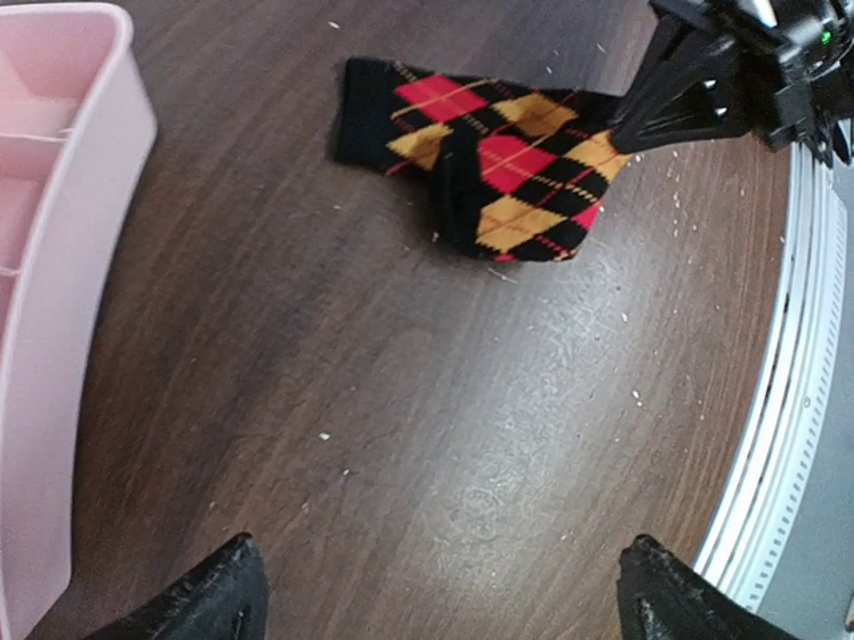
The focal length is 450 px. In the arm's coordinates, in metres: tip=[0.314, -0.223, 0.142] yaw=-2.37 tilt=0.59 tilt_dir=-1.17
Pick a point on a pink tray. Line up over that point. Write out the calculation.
Pink tray: at (78, 126)
Going straight down, the gripper lands at: (379, 466)
Error right in the image: about -0.134 m
Error up in the image: about 0.135 m
Image right, in the arm's axes = (cos(yaw), sin(yaw)) = (cos(-2.37), sin(-2.37)) = (-0.717, -0.697)
Image up, in the arm's axes = (-sin(yaw), cos(yaw)) = (0.697, -0.717)
Move = error right * image right + error up * image up = -0.134 * (-0.717, -0.697) + 0.135 * (0.697, -0.717) = (0.190, -0.003) m
New position = tip + move = (0.314, -0.223) + (0.190, -0.003) = (0.504, -0.226) m
Distance to move = sqrt(0.190^2 + (-0.003)^2) = 0.190 m
Lined up to begin with (within 0.02 m)? 0.190 >= 0.02, so no
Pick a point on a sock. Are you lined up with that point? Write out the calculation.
Sock: at (521, 160)
Going straight down, the gripper lands at: (379, 466)
Error right in the image: about 0.070 m
Error up in the image: about 0.165 m
Image right, in the arm's axes = (cos(yaw), sin(yaw)) = (cos(-2.37), sin(-2.37)) = (-0.717, -0.697)
Image up, in the arm's axes = (-sin(yaw), cos(yaw)) = (0.697, -0.717)
Move = error right * image right + error up * image up = 0.070 * (-0.717, -0.697) + 0.165 * (0.697, -0.717) = (0.065, -0.167) m
New position = tip + move = (0.314, -0.223) + (0.065, -0.167) = (0.379, -0.390) m
Distance to move = sqrt(0.065^2 + (-0.167)^2) = 0.179 m
Lined up (within 0.02 m)? 0.179 >= 0.02, so no
